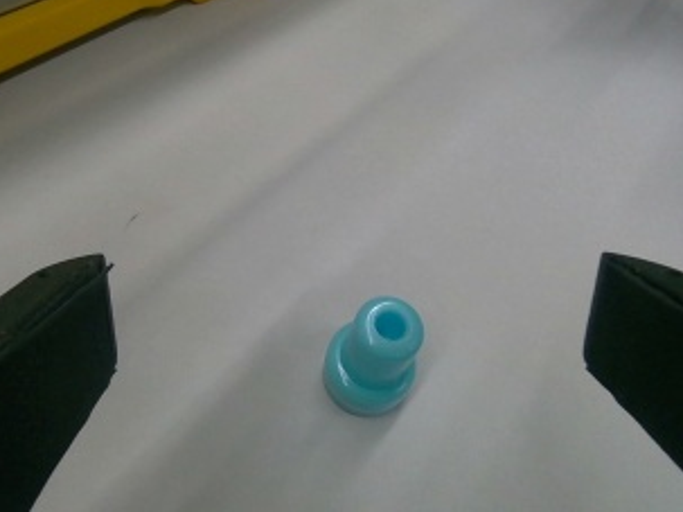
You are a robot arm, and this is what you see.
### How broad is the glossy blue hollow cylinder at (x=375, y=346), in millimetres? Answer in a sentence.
The glossy blue hollow cylinder at (x=375, y=346) is approximately 25 mm in width.

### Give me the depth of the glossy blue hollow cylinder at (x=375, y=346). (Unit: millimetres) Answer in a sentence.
The z-distance from the camera to the glossy blue hollow cylinder at (x=375, y=346) is 119 mm.

